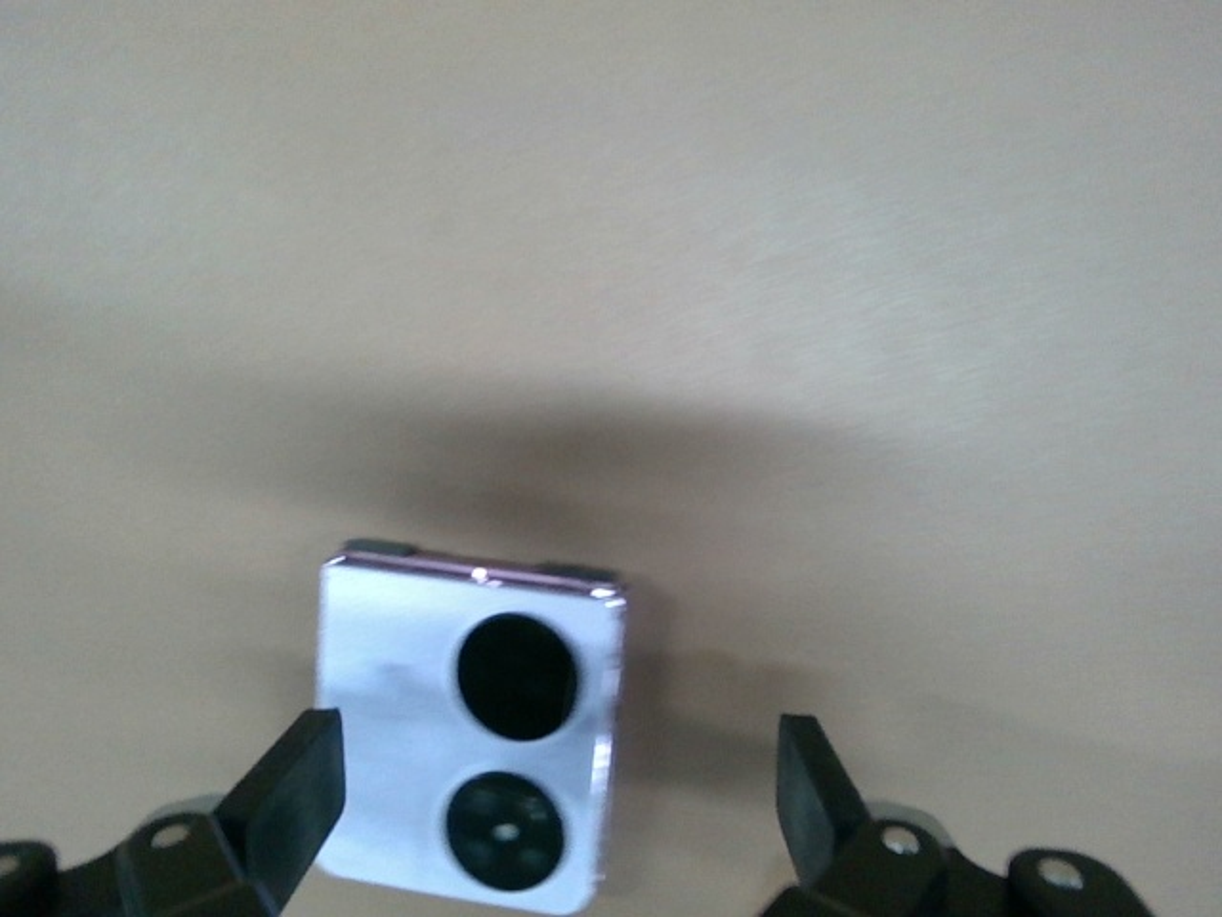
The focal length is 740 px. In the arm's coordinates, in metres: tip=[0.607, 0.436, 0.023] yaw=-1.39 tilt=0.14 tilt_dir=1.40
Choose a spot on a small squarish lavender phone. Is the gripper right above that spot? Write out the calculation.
Small squarish lavender phone: pixel (472, 736)
Going straight down, the gripper lands at: (576, 708)
Gap right in the image ≈ -0.026 m
Gap up in the image ≈ -0.009 m
Image right, in the arm's axes = (cos(yaw), sin(yaw)) = (cos(-1.39), sin(-1.39)) = (0.180, -0.984)
Image up, in the arm's axes = (-sin(yaw), cos(yaw)) = (0.984, 0.180)
Move = gap right × image right + gap up × image up = -0.026 × (0.180, -0.984) + (-0.009) × (0.984, 0.180) = (-0.014, 0.024) m
New position = tip + move = (0.607, 0.436) + (-0.014, 0.024) = (0.593, 0.460) m
Distance to move = √((-0.014)² + 0.024²) = 0.028 m
Lined up (within 0.02 m)? 0.028 ≥ 0.02, so no
